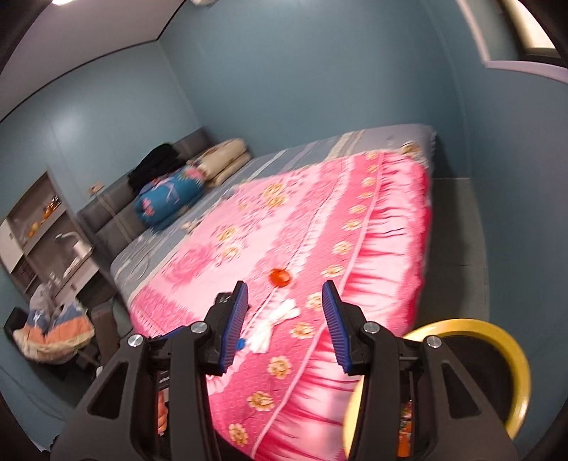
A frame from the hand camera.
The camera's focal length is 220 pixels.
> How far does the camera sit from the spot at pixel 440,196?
48.8 in.
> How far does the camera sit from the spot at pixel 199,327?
3.1 in.
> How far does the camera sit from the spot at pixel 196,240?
42.9 in.
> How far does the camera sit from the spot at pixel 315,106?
63.4 in.
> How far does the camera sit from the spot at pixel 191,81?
79.5 in.
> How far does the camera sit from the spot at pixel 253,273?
26.6 in.
